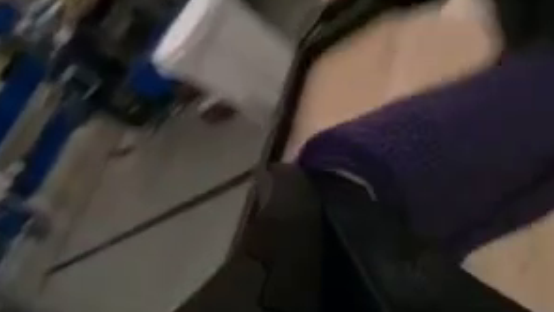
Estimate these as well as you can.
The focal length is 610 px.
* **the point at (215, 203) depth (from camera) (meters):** 2.87
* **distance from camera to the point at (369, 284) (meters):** 0.07
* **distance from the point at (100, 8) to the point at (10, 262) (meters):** 2.18
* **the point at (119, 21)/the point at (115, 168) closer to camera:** point at (119, 21)
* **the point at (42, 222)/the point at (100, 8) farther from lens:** point at (42, 222)
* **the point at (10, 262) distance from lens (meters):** 4.69
